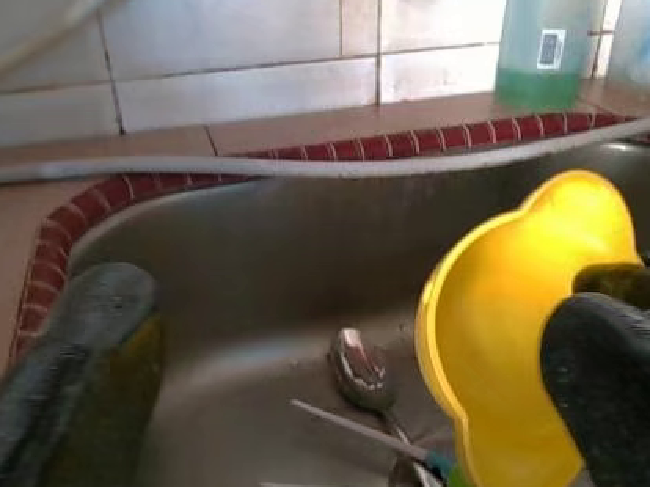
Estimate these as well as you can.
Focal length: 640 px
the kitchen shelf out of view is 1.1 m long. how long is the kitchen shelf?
the kitchen shelf is 1.1 m long.
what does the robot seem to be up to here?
handling dishes at a sink
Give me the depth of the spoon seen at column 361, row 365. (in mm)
440
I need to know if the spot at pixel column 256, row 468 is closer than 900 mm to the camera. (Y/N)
Y
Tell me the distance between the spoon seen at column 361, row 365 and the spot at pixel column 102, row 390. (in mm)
380
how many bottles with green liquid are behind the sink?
just one
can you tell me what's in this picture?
a gripper's dark fingers are over a metal sink with a yellow scalloped dish at the right, some silverware at the bottom, a pale hose across the back and a bottle of green liquid by the tiled wall.
